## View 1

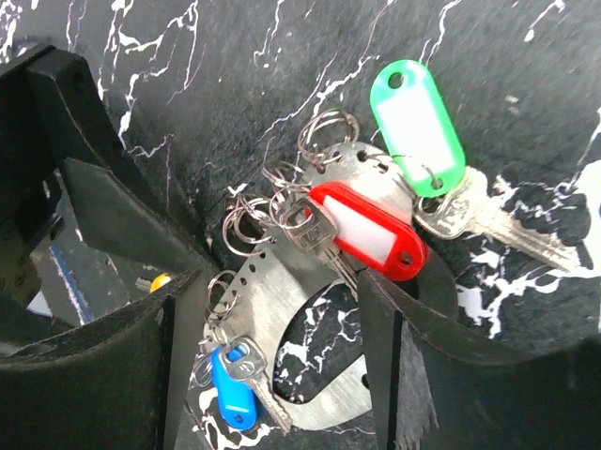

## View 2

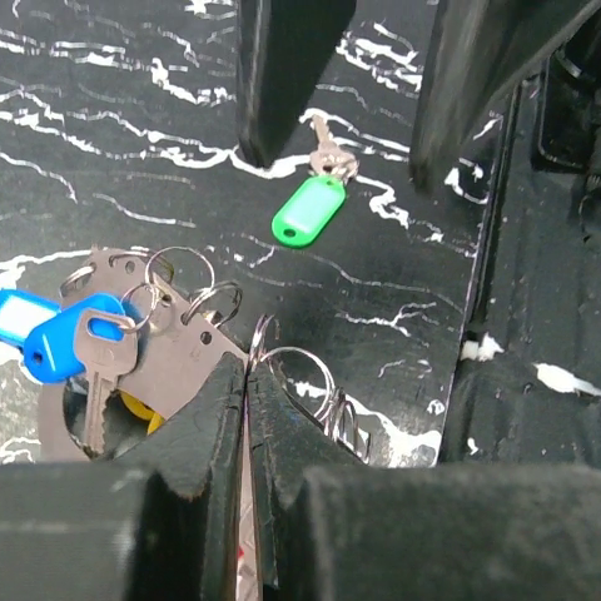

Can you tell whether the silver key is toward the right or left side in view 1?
right

